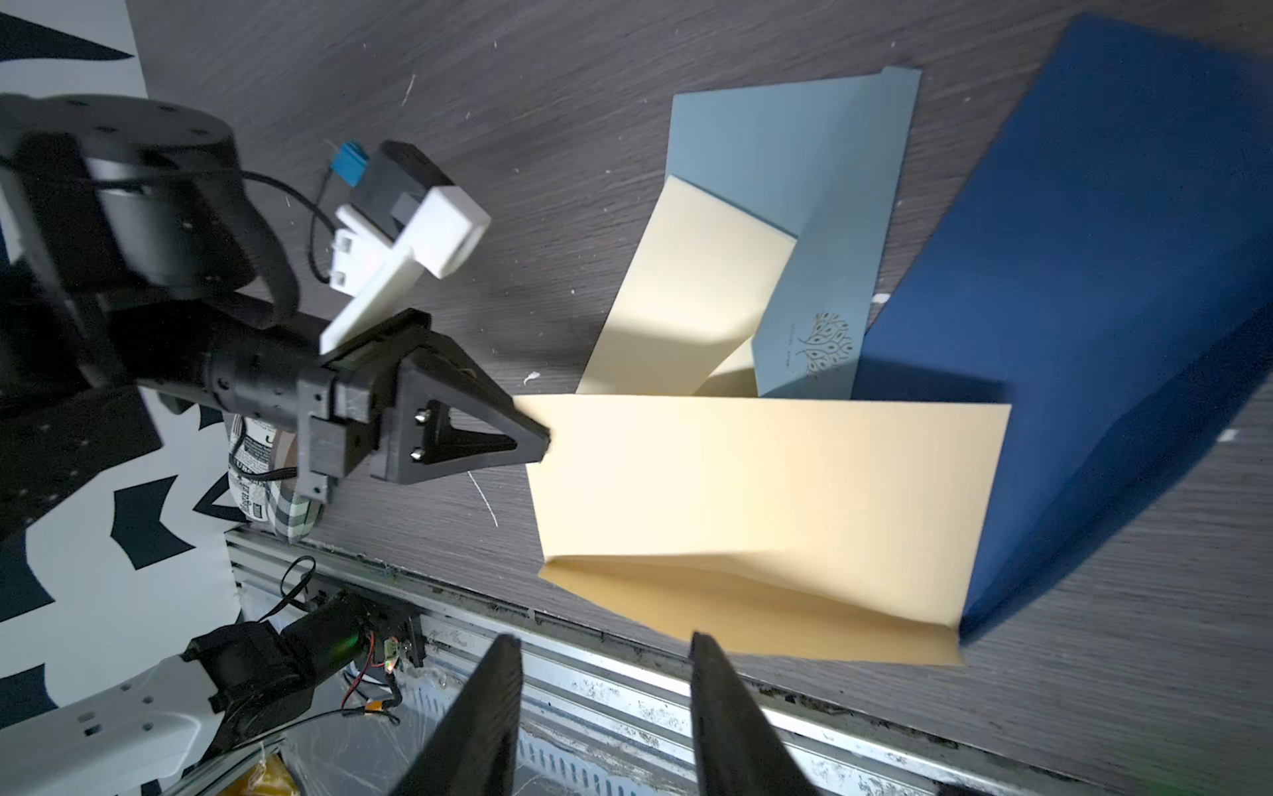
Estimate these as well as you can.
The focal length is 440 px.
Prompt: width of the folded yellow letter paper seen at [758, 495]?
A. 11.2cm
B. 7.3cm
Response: A. 11.2cm

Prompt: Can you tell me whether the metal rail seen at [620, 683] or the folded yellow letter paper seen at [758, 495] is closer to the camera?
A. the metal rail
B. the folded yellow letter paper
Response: B. the folded yellow letter paper

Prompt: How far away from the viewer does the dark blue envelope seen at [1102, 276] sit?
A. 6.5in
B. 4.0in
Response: A. 6.5in

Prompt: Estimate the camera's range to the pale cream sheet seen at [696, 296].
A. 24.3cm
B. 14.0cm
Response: A. 24.3cm

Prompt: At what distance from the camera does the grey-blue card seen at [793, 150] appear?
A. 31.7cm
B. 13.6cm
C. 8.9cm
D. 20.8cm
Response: D. 20.8cm

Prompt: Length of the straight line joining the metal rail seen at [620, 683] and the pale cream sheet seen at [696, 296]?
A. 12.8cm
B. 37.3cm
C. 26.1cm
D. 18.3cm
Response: C. 26.1cm

